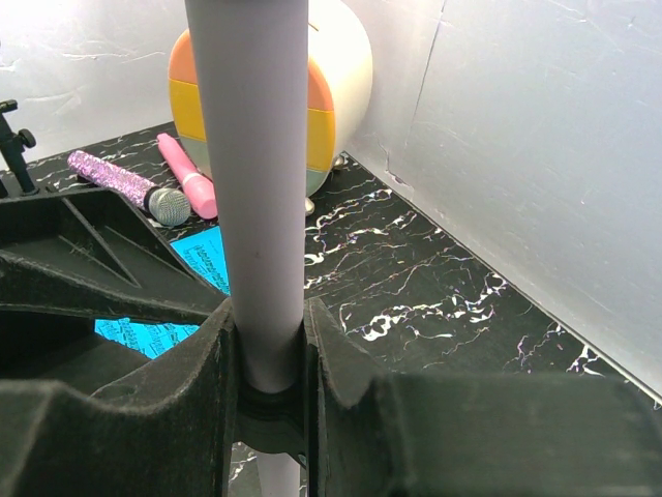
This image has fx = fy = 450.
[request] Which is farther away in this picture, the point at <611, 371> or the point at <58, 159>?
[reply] the point at <58, 159>
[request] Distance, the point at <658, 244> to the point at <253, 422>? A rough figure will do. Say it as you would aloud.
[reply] forty-six centimetres
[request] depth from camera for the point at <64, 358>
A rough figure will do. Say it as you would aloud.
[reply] eighteen centimetres
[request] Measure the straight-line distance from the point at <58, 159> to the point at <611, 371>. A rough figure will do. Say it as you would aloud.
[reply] eighty-three centimetres
